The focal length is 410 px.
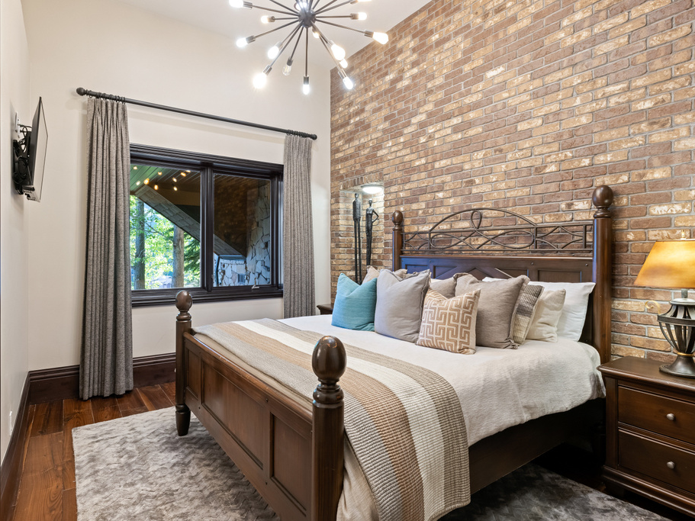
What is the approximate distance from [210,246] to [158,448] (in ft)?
7.07

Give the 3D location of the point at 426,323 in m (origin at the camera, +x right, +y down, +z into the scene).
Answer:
(0.44, 0.36, 2.31)

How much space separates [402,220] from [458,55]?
4.78 feet

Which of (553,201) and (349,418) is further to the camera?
(553,201)

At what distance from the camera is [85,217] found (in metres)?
3.40

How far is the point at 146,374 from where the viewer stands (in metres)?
3.70

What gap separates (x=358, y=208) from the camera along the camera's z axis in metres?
4.36

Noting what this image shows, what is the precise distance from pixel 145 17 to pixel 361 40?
81.1 inches

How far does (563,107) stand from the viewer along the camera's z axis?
2678 mm

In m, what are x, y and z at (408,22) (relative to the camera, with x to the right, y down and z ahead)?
(0.57, -2.24, 3.83)

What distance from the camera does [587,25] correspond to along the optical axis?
2552 millimetres

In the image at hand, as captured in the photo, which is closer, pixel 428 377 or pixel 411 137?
pixel 428 377

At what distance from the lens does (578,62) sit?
8.51 feet

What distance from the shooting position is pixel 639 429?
6.46ft

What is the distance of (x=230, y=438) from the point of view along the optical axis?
6.56 feet

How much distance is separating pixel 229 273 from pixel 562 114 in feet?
10.9

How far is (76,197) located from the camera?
11.1 ft

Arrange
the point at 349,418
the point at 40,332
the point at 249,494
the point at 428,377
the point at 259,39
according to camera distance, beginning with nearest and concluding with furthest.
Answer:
the point at 349,418 → the point at 428,377 → the point at 249,494 → the point at 40,332 → the point at 259,39

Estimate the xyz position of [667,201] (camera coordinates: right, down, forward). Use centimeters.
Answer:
(172, -32, 222)

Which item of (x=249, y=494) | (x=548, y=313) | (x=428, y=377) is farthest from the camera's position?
(x=548, y=313)

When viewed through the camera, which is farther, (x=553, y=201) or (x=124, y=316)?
(x=124, y=316)

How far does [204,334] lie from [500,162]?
243cm

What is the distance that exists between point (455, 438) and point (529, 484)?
0.90 metres
